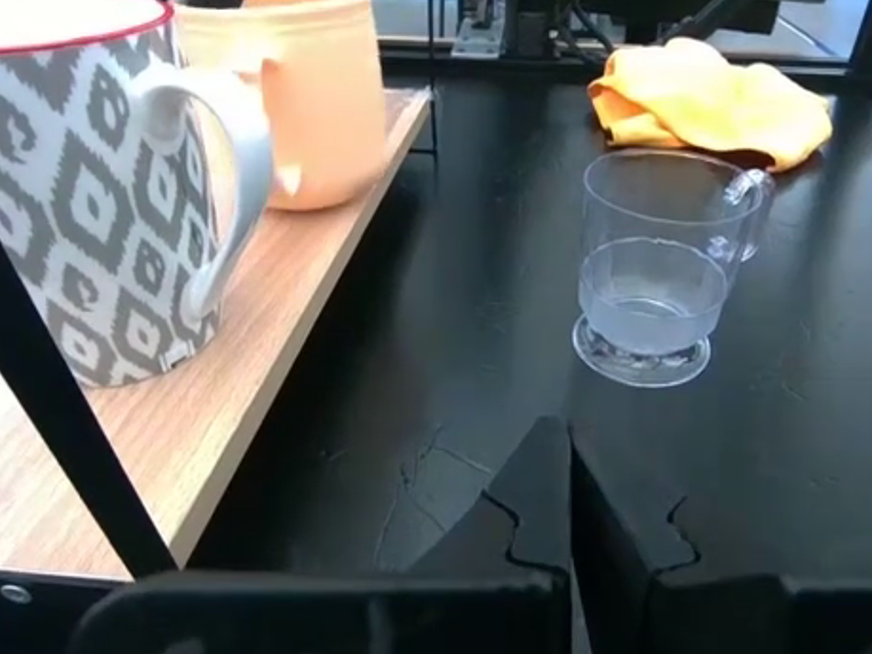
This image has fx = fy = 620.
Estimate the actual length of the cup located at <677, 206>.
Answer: approximately 4.1 inches
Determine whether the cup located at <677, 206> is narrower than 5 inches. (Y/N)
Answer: Y
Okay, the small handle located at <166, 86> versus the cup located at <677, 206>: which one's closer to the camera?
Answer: the small handle
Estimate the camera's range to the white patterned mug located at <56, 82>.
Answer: approximately 5.6 inches
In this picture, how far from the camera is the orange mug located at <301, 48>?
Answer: approximately 10.1 inches
